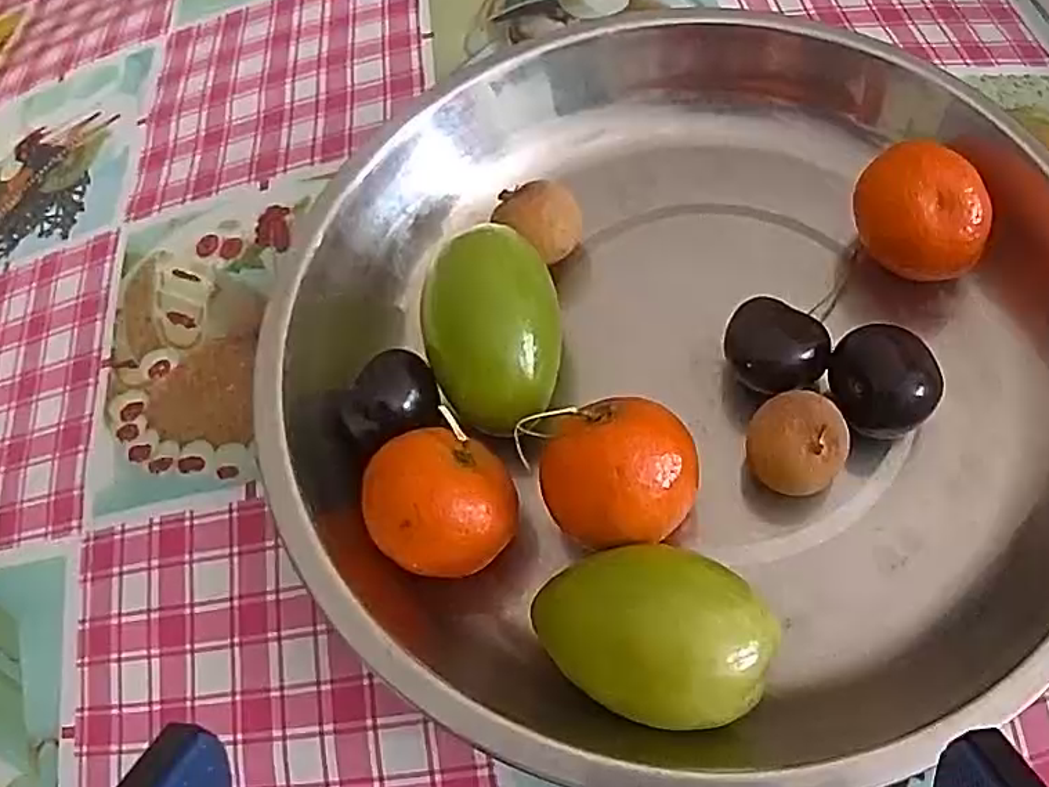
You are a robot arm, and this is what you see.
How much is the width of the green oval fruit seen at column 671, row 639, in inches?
That'd be about 1.5 inches.
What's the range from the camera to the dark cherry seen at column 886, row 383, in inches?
Depth: 7.8 inches.
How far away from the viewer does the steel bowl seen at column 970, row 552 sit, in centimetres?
That's 20.1 centimetres.
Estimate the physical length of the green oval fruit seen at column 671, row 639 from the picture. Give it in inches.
Best guess, 2.1 inches.
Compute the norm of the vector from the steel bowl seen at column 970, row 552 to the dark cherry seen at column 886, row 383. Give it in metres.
Estimated: 0.049 metres.
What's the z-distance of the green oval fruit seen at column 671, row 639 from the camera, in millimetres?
Around 169 millimetres.
